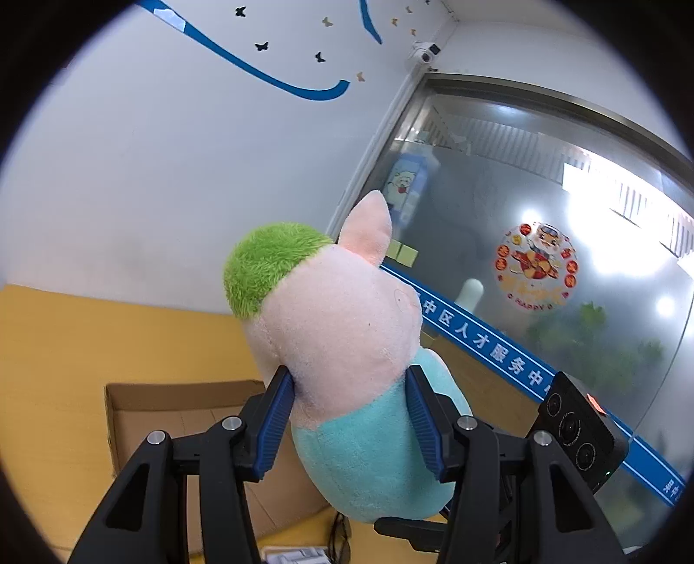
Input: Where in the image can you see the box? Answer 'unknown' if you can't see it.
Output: x=173, y=416
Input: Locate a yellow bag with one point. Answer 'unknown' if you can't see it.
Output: unknown
